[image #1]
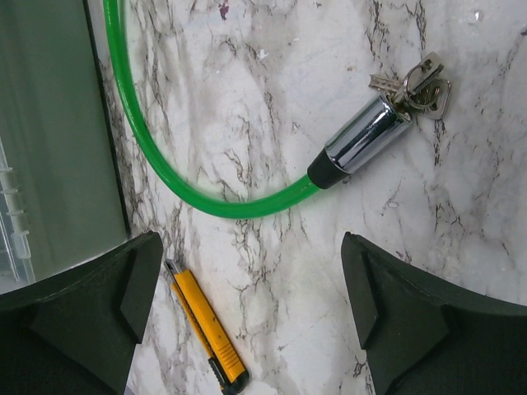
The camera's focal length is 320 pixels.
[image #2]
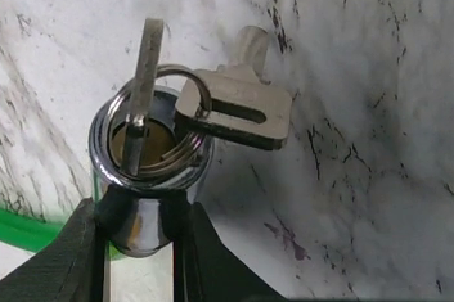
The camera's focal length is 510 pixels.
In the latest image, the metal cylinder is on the left.
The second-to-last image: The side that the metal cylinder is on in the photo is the right.
